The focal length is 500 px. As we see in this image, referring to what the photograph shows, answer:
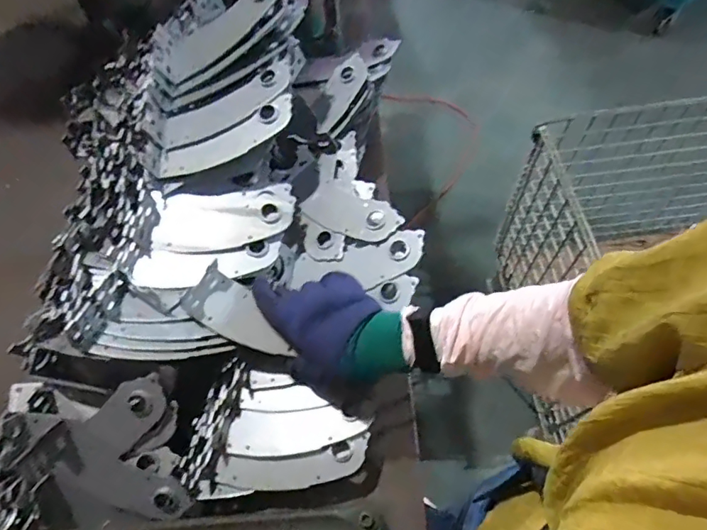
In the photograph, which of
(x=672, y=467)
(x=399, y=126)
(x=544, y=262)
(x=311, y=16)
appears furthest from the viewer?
(x=399, y=126)

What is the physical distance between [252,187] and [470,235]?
49.28 inches

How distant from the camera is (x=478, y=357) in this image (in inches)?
17.92

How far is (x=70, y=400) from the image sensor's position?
0.61 m

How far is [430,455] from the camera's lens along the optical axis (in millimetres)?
1325

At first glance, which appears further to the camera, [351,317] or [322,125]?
[322,125]

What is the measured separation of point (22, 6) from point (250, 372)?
0.79m

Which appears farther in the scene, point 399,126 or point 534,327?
point 399,126

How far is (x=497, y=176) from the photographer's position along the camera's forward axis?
5.125ft

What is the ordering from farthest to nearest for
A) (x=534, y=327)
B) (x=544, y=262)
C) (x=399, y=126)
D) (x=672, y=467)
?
(x=399, y=126), (x=544, y=262), (x=534, y=327), (x=672, y=467)

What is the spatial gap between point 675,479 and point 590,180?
110.0cm

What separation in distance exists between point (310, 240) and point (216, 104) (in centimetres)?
20.1

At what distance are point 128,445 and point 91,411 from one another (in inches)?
3.63

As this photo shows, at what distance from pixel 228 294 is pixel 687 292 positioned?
1.502 ft

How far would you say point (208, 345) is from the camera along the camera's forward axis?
0.56m

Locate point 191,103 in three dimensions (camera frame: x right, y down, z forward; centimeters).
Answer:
(-20.4, -20.2, 64.8)

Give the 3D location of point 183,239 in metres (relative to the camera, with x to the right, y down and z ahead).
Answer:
(-0.202, -0.029, 0.606)

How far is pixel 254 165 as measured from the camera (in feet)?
2.16

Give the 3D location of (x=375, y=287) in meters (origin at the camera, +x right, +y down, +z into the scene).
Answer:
(0.027, 0.028, 0.591)

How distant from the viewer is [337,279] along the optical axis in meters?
0.55

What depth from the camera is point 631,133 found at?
104.1 cm

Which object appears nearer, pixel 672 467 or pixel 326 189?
pixel 672 467

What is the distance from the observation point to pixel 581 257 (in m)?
0.90
